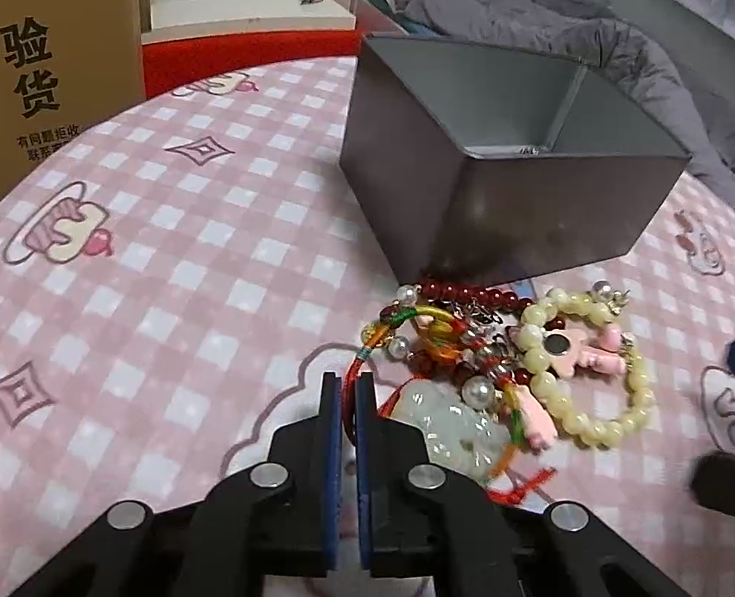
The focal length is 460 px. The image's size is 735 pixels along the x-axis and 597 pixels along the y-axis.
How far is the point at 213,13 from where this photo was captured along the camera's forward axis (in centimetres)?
115.6

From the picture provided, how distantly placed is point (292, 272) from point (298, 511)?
0.366 feet

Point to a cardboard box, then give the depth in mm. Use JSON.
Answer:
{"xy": [37, 52], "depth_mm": 628}

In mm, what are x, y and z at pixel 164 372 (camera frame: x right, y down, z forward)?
(-66, 25, 139)

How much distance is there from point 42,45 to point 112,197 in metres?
0.811

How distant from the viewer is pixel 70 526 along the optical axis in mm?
101

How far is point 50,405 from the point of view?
0.121 meters

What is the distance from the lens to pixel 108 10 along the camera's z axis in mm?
647

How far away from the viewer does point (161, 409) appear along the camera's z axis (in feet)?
0.431

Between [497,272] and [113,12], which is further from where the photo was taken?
[113,12]

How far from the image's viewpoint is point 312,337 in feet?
0.521

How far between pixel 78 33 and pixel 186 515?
37.55 inches

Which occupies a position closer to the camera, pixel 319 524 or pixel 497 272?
pixel 319 524

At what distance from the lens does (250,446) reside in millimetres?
131

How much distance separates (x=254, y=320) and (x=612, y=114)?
0.704 feet

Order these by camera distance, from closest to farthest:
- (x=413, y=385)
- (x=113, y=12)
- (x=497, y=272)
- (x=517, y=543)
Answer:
(x=517, y=543) < (x=413, y=385) < (x=497, y=272) < (x=113, y=12)

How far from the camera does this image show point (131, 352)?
14.0 cm

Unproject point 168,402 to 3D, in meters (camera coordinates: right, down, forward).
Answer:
(-0.063, 0.034, 0.133)
